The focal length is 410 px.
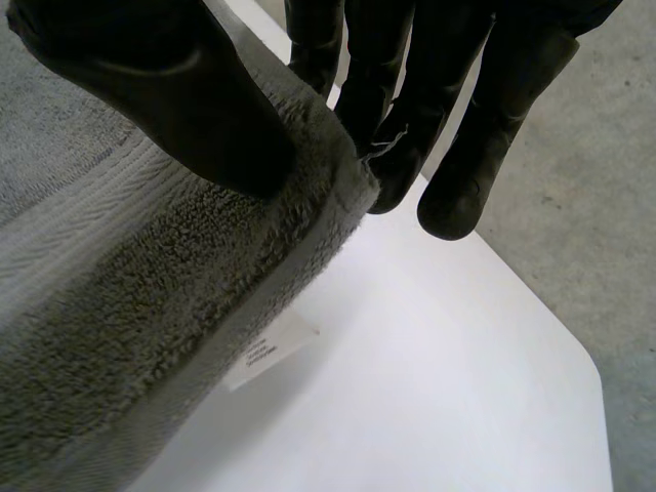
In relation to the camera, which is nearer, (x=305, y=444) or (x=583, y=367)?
(x=305, y=444)

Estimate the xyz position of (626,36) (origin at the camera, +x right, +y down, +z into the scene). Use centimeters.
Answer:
(35.5, -24.2, 47.0)

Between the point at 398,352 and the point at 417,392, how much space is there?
35 millimetres

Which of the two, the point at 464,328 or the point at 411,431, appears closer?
the point at 411,431

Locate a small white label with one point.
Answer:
(269, 352)

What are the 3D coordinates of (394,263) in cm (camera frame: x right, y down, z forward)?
(7.4, 2.3, 43.0)

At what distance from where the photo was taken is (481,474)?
312mm

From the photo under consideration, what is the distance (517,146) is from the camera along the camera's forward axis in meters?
0.56

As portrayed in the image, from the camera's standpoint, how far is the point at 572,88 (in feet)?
1.68

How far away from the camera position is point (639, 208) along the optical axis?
518 millimetres

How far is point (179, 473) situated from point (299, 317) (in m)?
0.13

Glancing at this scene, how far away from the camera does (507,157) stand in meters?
0.57

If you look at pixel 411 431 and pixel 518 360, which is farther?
pixel 518 360

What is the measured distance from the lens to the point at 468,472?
0.30m

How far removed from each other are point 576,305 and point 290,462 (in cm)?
53.9

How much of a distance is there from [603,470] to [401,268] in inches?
12.05

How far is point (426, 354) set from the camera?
366 millimetres

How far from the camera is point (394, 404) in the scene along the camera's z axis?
304mm
